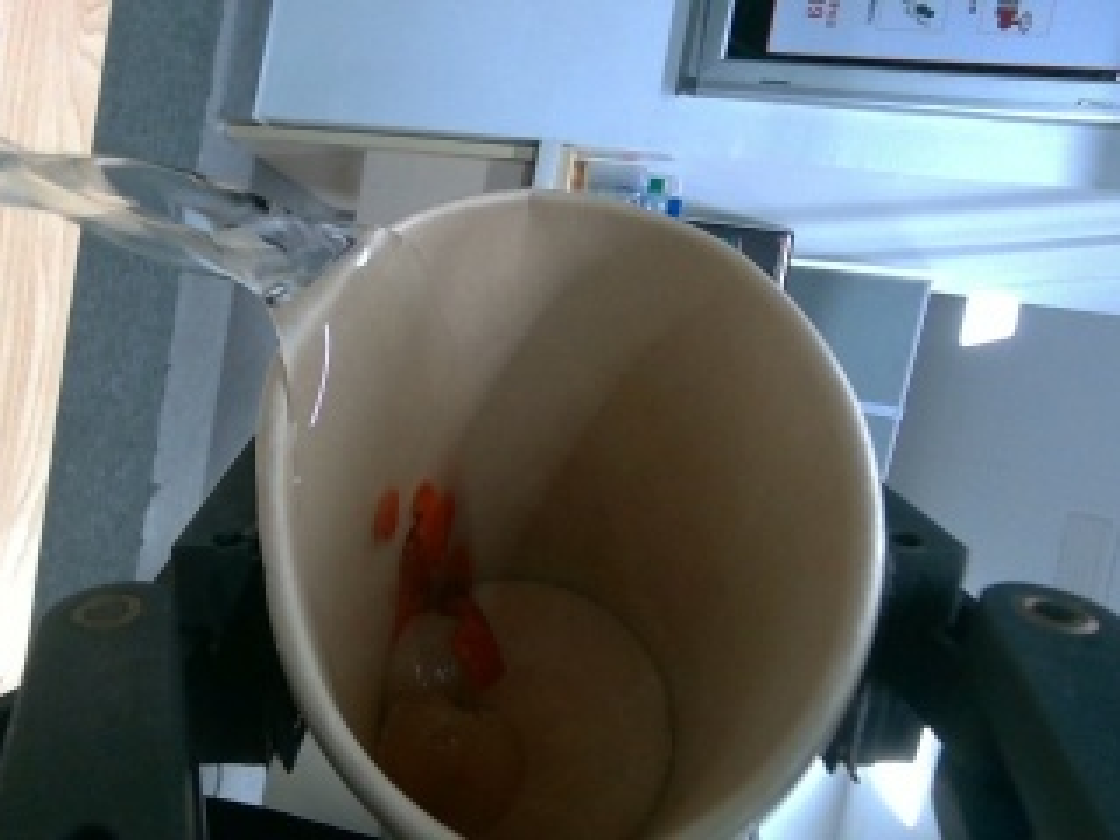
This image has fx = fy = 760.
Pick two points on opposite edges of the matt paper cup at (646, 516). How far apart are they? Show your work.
Real size ~ 6.3 cm
Opposite edges: (257, 516), (880, 516)
Size in the image = 880 - 257 = 623 px
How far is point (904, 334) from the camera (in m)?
1.87
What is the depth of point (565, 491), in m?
0.15
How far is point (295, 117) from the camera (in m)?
1.52
